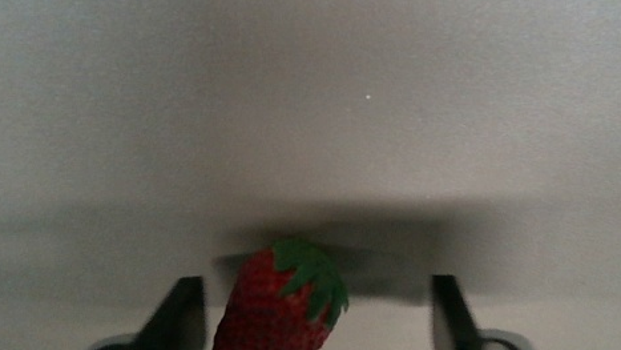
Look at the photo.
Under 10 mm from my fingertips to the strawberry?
No.
